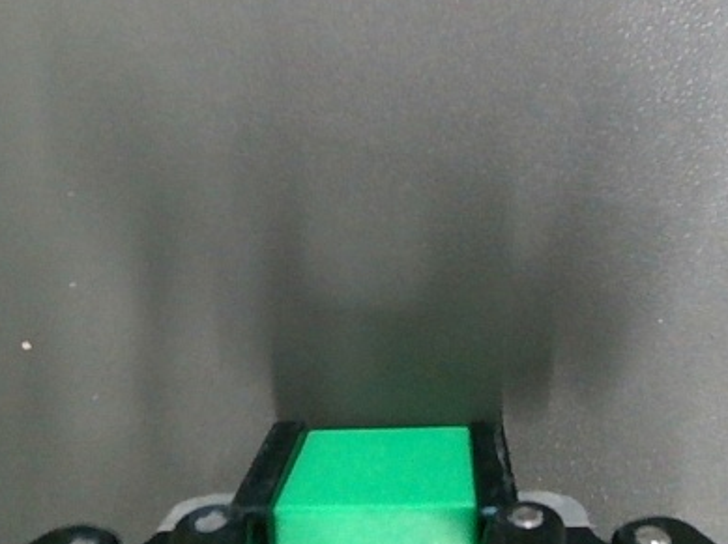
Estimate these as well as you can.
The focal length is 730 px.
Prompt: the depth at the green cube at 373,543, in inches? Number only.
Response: 4.9

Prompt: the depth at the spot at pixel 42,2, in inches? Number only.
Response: 6.3

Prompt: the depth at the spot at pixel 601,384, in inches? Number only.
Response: 5.7

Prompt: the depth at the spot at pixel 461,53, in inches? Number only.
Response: 5.6

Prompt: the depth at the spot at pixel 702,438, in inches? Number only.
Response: 5.6

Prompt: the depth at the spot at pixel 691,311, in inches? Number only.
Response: 5.5

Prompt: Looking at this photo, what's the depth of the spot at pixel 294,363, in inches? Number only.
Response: 6.3

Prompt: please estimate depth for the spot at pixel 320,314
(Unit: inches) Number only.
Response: 6.2

